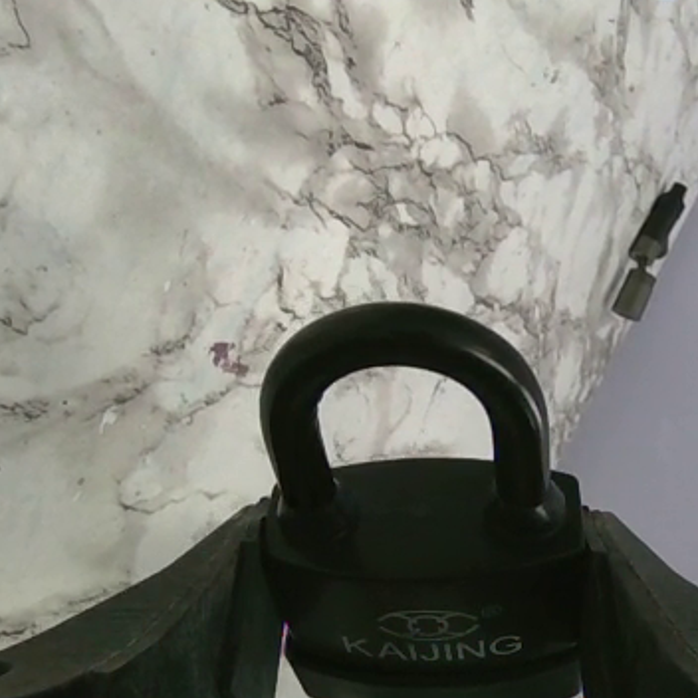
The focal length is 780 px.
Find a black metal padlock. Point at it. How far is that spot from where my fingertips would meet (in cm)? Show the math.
Where the fingertips would meet: at (431, 522), depth ≈ 14.9 cm
Black metal padlock: at (427, 574), depth ≈ 12.0 cm
Forward = object depth - fingertip depth = 12.0 - 14.9 = -2.9 cm
Right of the fingertips ≈ 0.1 cm
Down from the fingertips ≈ 0.4 cm
Total distance = √(forward² + right² + down²) = √((-2.9)² + 0.1² + 0.4²) = 2.9 cm
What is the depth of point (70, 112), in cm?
18.4
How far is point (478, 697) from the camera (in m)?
0.138
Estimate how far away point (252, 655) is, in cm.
11.7
